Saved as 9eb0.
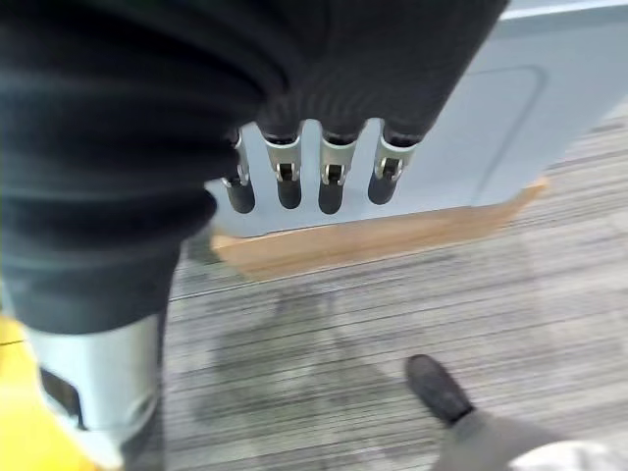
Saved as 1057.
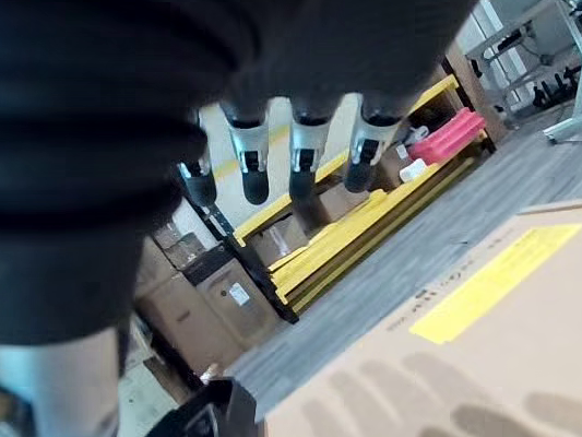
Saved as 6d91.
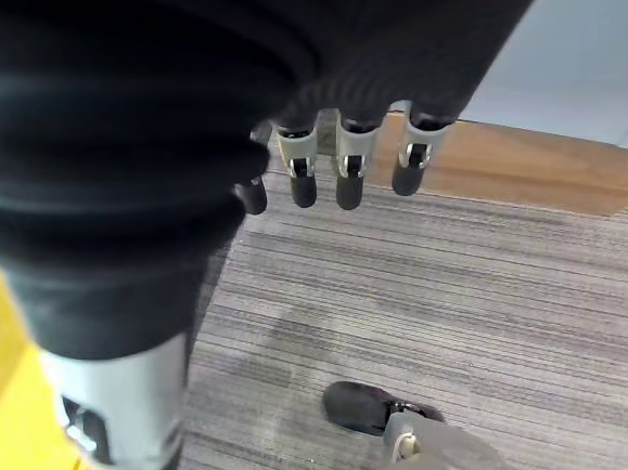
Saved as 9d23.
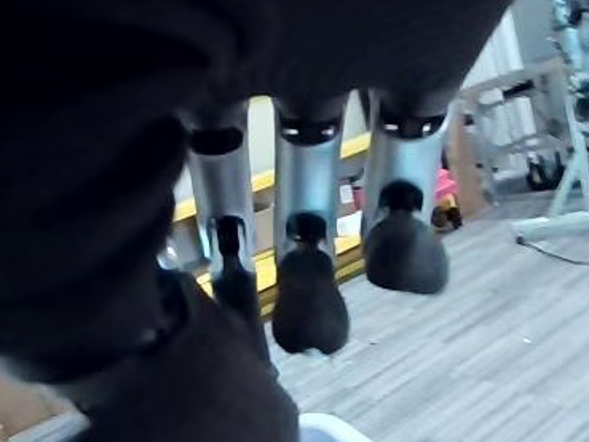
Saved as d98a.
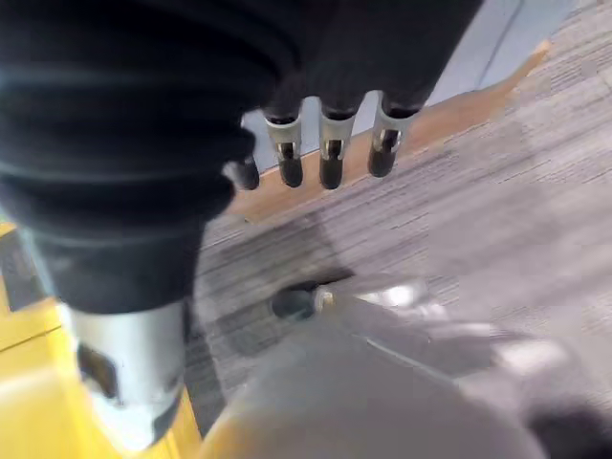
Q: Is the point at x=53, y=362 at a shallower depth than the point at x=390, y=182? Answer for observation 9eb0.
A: yes
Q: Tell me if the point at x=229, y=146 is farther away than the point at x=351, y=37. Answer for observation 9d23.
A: yes
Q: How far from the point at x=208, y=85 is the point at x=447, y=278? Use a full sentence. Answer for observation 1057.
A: The point at x=208, y=85 lies at a distance from the point at x=447, y=278 of about 250 mm.
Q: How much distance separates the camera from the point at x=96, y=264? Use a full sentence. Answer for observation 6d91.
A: Looking through the camera, the point at x=96, y=264 is about 75 mm away.
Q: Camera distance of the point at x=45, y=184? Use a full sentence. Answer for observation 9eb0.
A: The estimated depth of the point at x=45, y=184 from the camera is 52 mm.
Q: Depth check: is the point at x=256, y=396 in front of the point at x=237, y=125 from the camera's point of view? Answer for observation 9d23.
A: yes
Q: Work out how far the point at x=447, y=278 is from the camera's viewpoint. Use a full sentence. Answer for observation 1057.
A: The depth of the point at x=447, y=278 is 270 mm.
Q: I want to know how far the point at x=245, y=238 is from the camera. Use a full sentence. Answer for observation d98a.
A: The camera depth at the point at x=245, y=238 is 614 mm.
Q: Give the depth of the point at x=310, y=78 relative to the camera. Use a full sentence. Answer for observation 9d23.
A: Measured from the camera, the point at x=310, y=78 is 91 mm away.
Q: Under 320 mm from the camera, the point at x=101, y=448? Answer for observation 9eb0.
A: yes
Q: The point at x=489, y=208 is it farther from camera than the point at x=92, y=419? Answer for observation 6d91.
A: yes
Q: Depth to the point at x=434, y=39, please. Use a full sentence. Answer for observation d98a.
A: The camera depth at the point at x=434, y=39 is 88 mm.
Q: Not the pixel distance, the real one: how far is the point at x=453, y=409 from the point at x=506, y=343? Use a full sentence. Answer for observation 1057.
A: The distance from the point at x=453, y=409 to the point at x=506, y=343 is 46 mm.
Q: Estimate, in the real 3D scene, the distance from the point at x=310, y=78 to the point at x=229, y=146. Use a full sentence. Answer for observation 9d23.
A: Taking depth into account, the point at x=310, y=78 and the point at x=229, y=146 are 35 mm apart.
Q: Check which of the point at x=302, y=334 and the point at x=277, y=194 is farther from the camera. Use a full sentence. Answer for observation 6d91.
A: Ranking the point at x=302, y=334 and the point at x=277, y=194 by depth, the farther comes out as the point at x=277, y=194.
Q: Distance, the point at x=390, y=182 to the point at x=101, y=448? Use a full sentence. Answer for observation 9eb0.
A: The point at x=390, y=182 and the point at x=101, y=448 sit about 211 mm from each other.
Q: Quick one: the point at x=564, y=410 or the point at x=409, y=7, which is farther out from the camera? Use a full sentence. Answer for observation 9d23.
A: Measured from the camera, the farther of the point at x=409, y=7 and the point at x=564, y=410 is the point at x=564, y=410.
